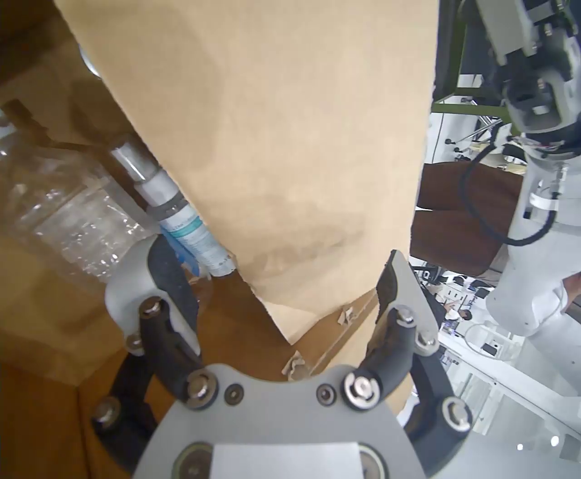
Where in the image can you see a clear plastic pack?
(59, 212)

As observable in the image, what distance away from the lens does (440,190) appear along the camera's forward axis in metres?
0.77

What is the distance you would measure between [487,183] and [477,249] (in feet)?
0.71

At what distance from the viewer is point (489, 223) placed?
2.079ft

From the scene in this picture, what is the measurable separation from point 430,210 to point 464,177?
17.0 cm

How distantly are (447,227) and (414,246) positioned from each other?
120 mm

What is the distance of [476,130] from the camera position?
8.190ft

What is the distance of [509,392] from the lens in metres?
3.27

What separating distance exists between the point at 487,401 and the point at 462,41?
5417 millimetres

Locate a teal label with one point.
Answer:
(181,217)

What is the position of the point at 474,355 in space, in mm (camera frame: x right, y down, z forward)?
(3638, 2156, 3846)

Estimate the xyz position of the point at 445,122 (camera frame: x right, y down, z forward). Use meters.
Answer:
(1.659, -1.213, 2.096)

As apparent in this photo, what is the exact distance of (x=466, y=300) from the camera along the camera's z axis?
4.37m

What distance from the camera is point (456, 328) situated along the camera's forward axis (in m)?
4.33

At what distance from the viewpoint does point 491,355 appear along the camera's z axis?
12.072 feet

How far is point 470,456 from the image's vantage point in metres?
2.81
